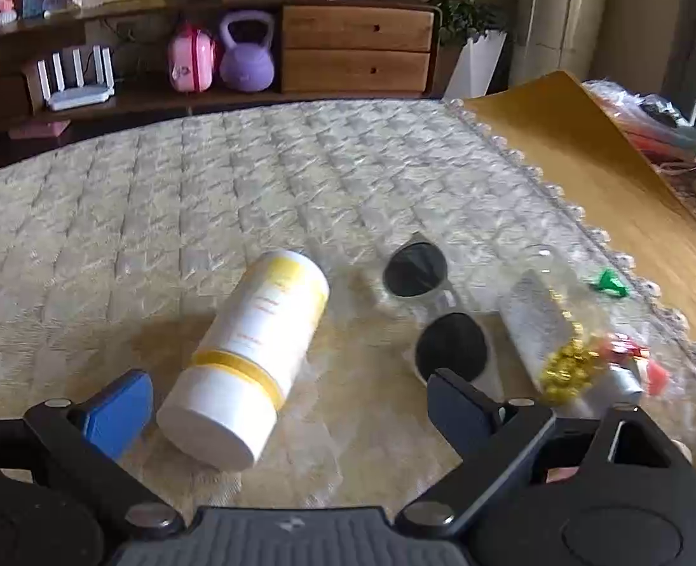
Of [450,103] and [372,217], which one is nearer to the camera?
[372,217]

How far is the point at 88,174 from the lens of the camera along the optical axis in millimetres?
371

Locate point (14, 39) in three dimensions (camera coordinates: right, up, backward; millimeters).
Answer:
(-1098, 819, -1147)

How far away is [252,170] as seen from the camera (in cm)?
39.2

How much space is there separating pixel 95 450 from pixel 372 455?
0.504 feet

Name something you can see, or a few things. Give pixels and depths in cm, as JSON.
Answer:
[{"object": "quilted cloth", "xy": [168, 194], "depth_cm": 35.5}, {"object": "toppled white-and-yellow bottle", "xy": [251, 359], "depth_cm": 19.1}]

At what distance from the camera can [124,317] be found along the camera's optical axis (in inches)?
9.99

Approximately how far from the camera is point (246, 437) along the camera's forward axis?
0.173 metres

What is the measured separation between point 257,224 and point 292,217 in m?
0.028

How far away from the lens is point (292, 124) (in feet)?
1.544

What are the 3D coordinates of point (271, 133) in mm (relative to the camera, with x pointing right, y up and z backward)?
(-74, 149, -454)

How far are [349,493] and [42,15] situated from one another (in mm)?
1774

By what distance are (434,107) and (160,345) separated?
17.45 inches

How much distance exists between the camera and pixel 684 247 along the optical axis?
37.4cm

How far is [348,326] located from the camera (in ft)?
0.883

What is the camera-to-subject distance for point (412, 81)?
4.975 ft

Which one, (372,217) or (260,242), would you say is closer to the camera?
(260,242)

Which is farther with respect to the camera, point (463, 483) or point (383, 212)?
point (383, 212)
